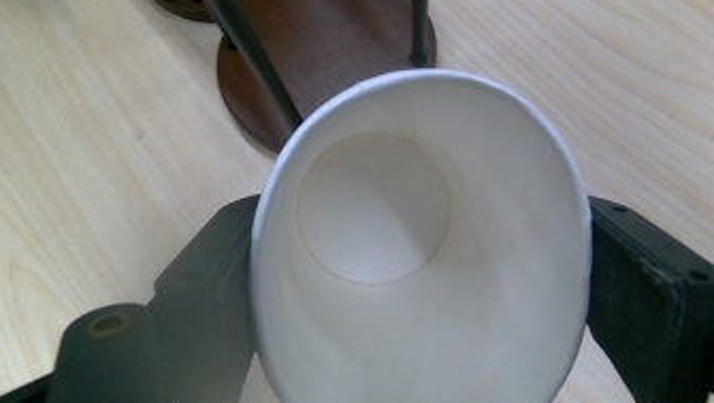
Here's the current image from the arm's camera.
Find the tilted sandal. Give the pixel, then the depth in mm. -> not visible
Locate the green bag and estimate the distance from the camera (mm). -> not visible
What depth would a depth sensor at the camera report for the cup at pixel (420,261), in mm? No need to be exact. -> 151
